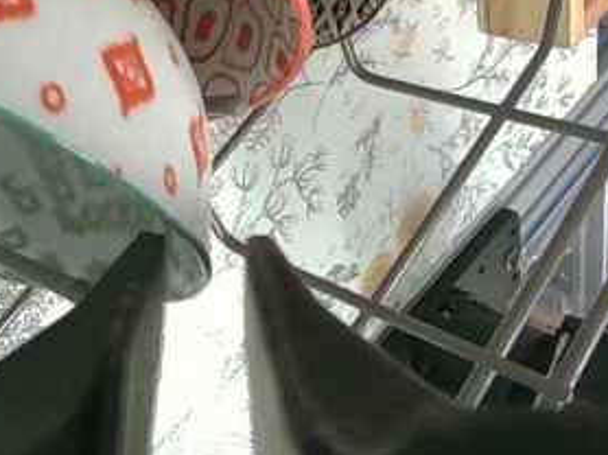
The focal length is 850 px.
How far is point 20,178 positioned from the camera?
0.620ft

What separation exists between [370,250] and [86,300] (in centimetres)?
35.7

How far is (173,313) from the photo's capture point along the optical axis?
34.8 centimetres

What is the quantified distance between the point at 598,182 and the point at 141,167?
193 millimetres

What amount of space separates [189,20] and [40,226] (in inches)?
2.28

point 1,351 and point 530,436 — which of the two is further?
point 1,351

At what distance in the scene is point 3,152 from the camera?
188 mm

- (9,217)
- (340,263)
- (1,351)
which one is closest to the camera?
(1,351)

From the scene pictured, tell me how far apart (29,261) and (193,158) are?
7.2 cm

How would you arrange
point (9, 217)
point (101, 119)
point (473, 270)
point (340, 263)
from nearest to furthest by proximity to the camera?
1. point (101, 119)
2. point (9, 217)
3. point (340, 263)
4. point (473, 270)

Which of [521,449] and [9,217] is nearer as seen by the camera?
[521,449]

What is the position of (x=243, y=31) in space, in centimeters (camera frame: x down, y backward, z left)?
(-4.0, -16.9, 1.2)

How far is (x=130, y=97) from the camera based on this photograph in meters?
0.118

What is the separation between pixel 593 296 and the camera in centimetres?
76.5

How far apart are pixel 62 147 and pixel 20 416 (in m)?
0.045

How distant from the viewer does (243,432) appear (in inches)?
16.41

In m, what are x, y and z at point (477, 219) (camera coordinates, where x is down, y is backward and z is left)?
(-0.006, -0.549, -0.108)

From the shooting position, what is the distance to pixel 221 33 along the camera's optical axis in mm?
173

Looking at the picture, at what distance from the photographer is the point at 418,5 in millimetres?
423

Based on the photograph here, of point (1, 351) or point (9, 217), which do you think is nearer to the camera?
point (1, 351)

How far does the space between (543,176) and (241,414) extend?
0.298 metres

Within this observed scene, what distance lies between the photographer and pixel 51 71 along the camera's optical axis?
107 mm

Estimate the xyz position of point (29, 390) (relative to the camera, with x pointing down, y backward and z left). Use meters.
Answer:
(0.015, -0.079, 0.026)
